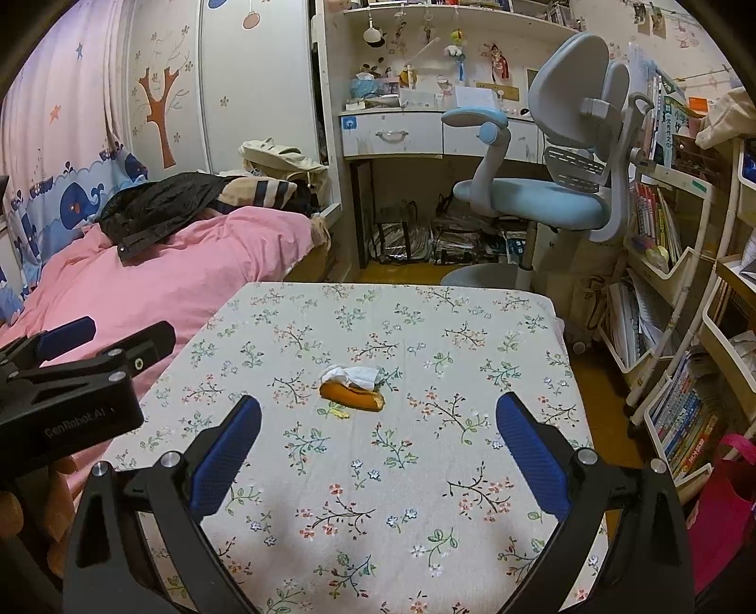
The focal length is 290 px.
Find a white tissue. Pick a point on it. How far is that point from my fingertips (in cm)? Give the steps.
Where the fingertips would meet: at (380, 397), depth: about 12.9 cm
White tissue: at (363, 378), depth: about 28.2 cm
Forward = object depth - fingertip depth = 28.2 - 12.9 = 15.3 cm
Right of the fingertips: about -1.5 cm
Down from the fingertips: about 2.4 cm
Total distance = sqrt(forward^2 + right^2 + down^2) = sqrt(15.3^2 + (-1.5)^2 + 2.4^2) = 15.6 cm
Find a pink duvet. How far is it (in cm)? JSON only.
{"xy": [182, 280], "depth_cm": 44.8}
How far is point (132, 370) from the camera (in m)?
0.09
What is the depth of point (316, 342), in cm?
36.3
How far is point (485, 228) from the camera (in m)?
1.46
